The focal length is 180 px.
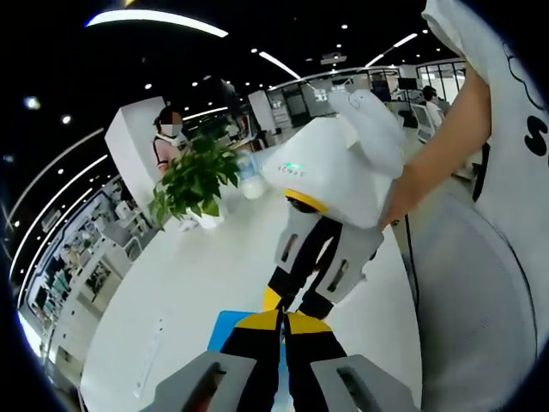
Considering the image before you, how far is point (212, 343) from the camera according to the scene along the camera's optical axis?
254 mm

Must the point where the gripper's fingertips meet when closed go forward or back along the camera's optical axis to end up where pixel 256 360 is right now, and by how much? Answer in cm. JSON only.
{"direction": "back", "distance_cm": 6.4}

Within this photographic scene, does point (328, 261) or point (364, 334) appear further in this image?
point (364, 334)

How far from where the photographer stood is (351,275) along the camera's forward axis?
0.129 meters

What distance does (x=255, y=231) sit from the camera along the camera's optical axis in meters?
0.575

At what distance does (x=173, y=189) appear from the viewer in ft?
1.771

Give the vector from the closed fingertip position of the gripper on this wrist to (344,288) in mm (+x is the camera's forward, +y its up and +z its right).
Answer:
(15, 6, 44)

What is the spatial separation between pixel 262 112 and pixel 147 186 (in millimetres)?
4268

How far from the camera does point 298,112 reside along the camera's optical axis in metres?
5.050

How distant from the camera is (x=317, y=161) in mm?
89

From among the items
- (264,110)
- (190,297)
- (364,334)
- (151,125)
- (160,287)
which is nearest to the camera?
(364,334)

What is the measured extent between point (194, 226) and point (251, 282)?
0.520m

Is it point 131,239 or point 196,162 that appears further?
point 131,239

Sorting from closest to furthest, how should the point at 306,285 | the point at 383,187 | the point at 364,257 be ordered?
the point at 383,187 < the point at 364,257 < the point at 306,285

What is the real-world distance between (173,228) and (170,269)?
37.4 cm

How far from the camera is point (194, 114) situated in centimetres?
411.7

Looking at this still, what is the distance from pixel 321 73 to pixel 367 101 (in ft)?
20.821

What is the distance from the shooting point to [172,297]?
44.8 centimetres

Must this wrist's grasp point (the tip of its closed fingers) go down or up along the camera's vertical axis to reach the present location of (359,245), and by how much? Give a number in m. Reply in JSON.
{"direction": "up", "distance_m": 0.041}

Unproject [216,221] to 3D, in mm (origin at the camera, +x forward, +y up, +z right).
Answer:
(701, 0, -275)

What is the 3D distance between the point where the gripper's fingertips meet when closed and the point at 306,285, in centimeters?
25.4

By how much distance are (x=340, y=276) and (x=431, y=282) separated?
261 millimetres

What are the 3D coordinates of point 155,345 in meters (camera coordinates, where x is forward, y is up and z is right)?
(0.311, -0.336, -0.350)

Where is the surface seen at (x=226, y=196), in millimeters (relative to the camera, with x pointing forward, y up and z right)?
(914, 131, -301)

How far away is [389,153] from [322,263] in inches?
4.05

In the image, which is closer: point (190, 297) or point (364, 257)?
point (364, 257)

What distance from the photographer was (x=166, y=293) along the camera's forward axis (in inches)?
18.41
